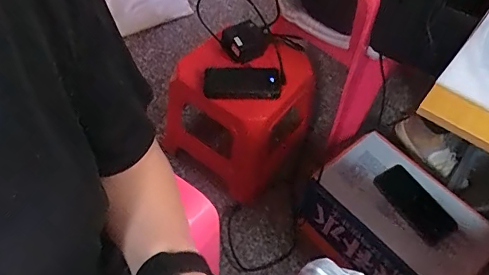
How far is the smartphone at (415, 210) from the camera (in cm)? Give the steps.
Edge pixels: (383, 171), (445, 237)
Physical size across the line of sight ≈ 17.8 cm
Apparent size = √((445 - 383)² + (237 - 171)²) = 91 px
Focal length ≈ 440 px
Distance = focal length × physical size / apparent size = 440 × 17.8 / 91 = 86.1 cm
